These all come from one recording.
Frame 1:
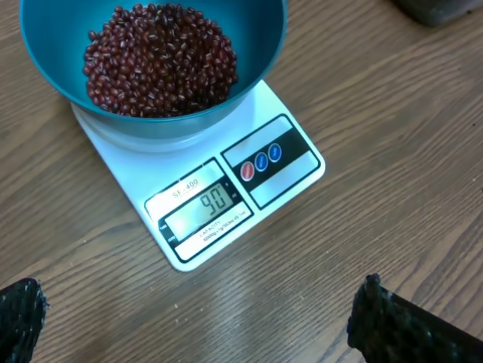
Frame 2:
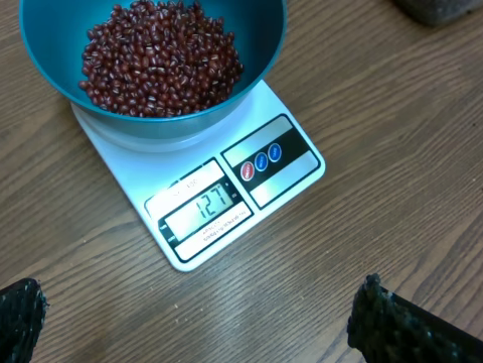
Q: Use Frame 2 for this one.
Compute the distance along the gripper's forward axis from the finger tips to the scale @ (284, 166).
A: 177 millimeters
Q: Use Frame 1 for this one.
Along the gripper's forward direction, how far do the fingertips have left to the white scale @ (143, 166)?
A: 164 millimeters
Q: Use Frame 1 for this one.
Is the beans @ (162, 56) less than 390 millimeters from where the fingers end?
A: Yep
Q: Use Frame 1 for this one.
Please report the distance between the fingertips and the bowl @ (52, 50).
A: 200 millimeters
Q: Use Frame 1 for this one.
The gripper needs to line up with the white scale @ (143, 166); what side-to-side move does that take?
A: Left 46 millimeters
